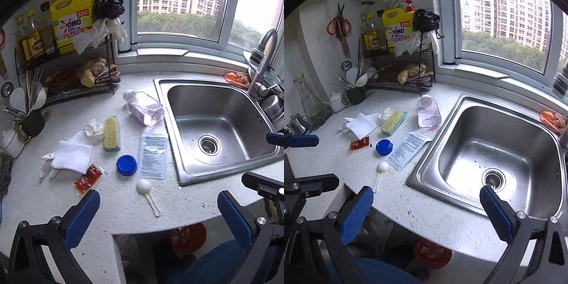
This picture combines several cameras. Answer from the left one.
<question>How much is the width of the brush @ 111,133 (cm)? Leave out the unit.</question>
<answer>4.0</answer>
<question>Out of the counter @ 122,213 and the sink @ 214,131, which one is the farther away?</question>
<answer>sink</answer>
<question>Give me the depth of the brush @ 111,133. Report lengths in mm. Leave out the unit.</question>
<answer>309</answer>
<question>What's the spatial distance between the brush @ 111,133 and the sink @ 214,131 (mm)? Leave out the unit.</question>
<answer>486</answer>
